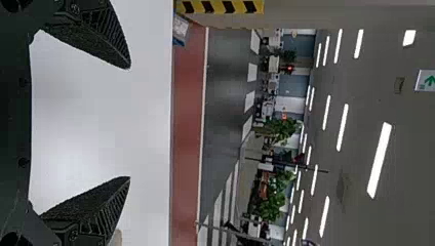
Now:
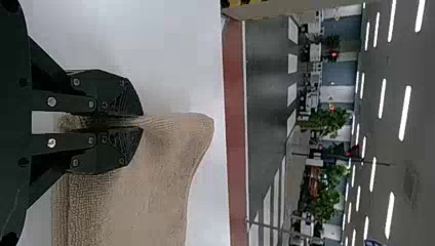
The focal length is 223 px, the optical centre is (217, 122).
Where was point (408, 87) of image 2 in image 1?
[346, 105]
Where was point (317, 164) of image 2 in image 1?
[268, 169]
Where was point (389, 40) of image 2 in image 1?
[335, 62]
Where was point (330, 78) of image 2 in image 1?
[285, 89]
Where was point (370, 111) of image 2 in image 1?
[316, 123]
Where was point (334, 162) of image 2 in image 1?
[283, 167]
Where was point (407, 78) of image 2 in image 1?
[347, 97]
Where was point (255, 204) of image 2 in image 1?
[206, 207]
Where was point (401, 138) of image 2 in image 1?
[338, 149]
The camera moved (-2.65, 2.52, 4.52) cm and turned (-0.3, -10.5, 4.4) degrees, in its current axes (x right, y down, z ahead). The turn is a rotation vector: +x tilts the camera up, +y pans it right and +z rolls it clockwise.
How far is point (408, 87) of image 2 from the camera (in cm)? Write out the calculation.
In image 1: (346, 105)
Lens distortion: small
Corrected for the turn = (346, 105) rotated by (0.3, 10.5, -4.4) degrees = (406, 88)
Shift in x = 406 − 408 = -2 px, too small to triangulate
Estimated depth ≈ 485.0 cm
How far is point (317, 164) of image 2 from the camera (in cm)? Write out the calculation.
In image 1: (268, 169)
Lens distortion: small
Corrected for the turn = (268, 169) rotated by (0.3, 10.5, -4.4) degrees = (317, 165)
Shift in y = 165 − 164 = 1 px, too small to triangulate
Estimated depth ≈ 1140.0 cm
